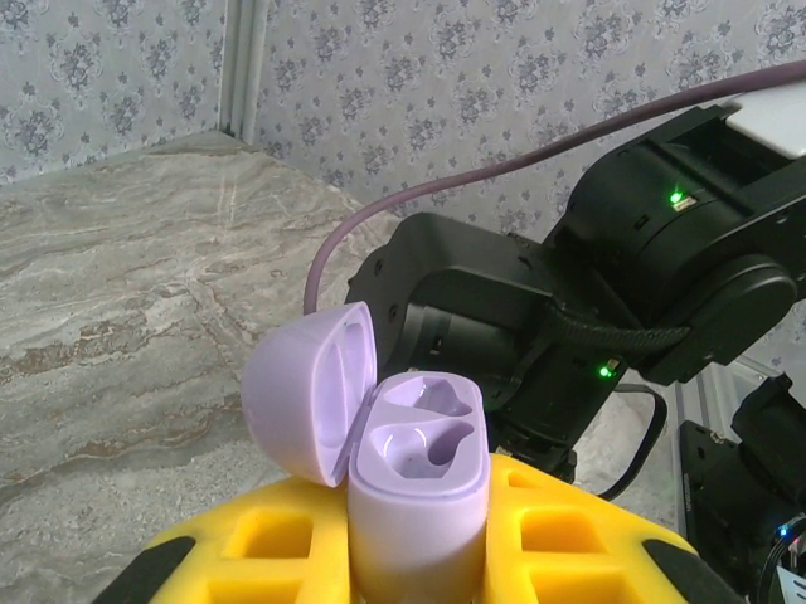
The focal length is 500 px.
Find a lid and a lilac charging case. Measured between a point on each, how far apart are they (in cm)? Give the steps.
Lid: at (311, 371), depth ~ 6.5 cm
Lilac charging case: at (407, 437), depth ~ 7.2 cm
Offset across the image ~ 1.6 cm
Depth offset = 7.2 - 6.5 = 0.7 cm
Distance = sqrt(offset across the image**2 + depth offset**2) = sqrt(1.6**2 + 0.7**2) = 1.7 cm
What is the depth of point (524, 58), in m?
0.605
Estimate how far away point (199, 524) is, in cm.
6.5
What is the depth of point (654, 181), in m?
0.157
